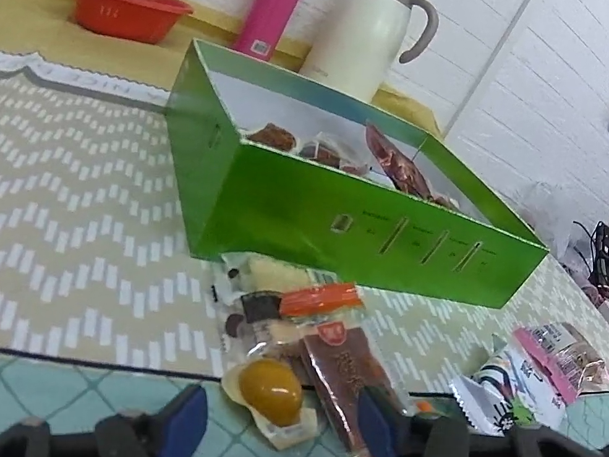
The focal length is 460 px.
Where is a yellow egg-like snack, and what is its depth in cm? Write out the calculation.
Pixel: (268, 383)
Endpoints: (245, 367), (299, 409)
Size in pixels = √((299 − 245)² + (409 − 367)²) = 68 px
Real size ≈ 2.6 cm
Distance = focal length × real size / size in pixels = 460 × 2.6 / 68 = 17.6 cm
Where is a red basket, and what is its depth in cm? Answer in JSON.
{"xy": [106, 12], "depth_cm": 46.8}
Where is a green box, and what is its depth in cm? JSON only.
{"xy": [247, 196], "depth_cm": 21.8}
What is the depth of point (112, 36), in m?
0.497
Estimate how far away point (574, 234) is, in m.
1.048
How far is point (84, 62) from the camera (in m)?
0.383
